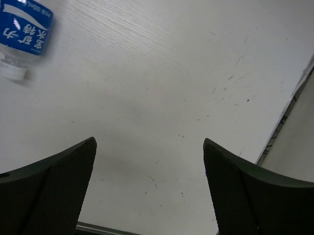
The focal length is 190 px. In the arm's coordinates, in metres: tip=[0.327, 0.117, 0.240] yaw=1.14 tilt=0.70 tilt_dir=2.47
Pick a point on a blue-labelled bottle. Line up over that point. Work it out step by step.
Blue-labelled bottle: at (23, 34)
Going straight down, the gripper lands at: (130, 104)
Gap right in the picture: about -0.146 m
Gap up in the picture: about 0.107 m
Picture right, in the arm's axes = (cos(yaw), sin(yaw)) = (cos(1.14), sin(1.14)) = (0.418, 0.909)
Picture up, in the arm's axes = (-sin(yaw), cos(yaw)) = (-0.909, 0.418)
Move = gap right * picture right + gap up * picture up = -0.146 * (0.418, 0.909) + 0.107 * (-0.909, 0.418) = (-0.158, -0.088) m
Target = tip + move = (0.327, 0.117) + (-0.158, -0.088) = (0.169, 0.029) m
Length of the move = sqrt((-0.158)^2 + (-0.088)^2) = 0.181 m
Lined up before moving (within 0.02 m)? 0.181 >= 0.02, so no
